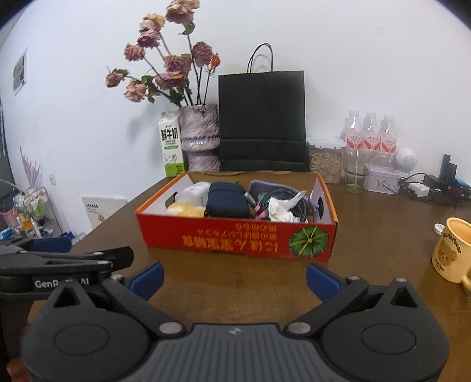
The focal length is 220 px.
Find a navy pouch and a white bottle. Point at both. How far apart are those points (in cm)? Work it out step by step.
Navy pouch: at (226, 199), depth ≈ 36.8 cm
White bottle: at (352, 134), depth ≈ 56.8 cm
Gap across the image ≈ 42.7 cm
Depth gap = 56.8 − 36.8 = 20.0 cm
Total distance = √(gap across the image² + depth gap²) = √(42.7² + 20.0²) = 47.2 cm
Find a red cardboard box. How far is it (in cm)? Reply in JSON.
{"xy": [249, 236], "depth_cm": 32.3}
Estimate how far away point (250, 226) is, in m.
0.313
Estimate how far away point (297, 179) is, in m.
0.493
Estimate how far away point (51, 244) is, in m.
0.177
